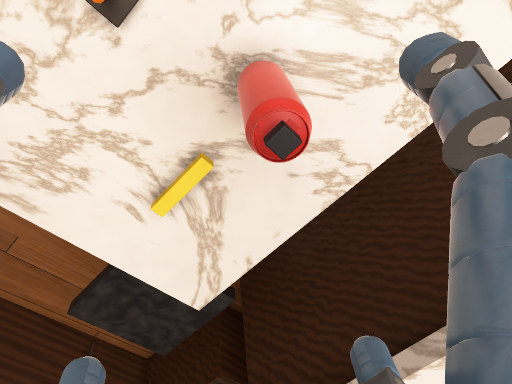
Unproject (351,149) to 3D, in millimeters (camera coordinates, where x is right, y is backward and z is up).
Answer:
(145, -556, 64)

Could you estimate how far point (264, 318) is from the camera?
1414mm

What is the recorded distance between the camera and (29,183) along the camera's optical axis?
53.4cm

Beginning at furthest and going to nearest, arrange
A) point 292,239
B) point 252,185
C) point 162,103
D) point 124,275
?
1. point 292,239
2. point 124,275
3. point 252,185
4. point 162,103

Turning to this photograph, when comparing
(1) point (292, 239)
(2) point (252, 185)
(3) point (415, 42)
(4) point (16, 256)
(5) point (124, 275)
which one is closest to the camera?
(3) point (415, 42)

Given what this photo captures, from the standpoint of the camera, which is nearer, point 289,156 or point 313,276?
point 289,156

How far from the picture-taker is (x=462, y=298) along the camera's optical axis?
0.062 meters

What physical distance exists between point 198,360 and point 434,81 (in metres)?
1.949

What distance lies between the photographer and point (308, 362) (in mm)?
1148

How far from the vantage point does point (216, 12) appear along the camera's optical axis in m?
0.436

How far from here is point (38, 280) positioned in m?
1.782

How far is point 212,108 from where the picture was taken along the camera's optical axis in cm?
50.0

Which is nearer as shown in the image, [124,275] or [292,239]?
[124,275]

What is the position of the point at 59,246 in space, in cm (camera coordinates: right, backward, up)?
(-90.1, -168.3, -25.0)

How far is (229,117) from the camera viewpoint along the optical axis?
0.509 metres

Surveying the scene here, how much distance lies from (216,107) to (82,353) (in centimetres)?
192.9

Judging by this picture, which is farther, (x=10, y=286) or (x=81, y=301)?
(x=10, y=286)

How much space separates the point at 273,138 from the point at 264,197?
264 mm

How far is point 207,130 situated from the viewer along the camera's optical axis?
0.517 m

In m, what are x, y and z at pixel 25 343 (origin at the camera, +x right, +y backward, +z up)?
(-1.105, -1.760, -0.726)

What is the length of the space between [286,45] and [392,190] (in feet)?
3.186

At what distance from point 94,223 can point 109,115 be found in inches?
7.42

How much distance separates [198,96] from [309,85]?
150mm
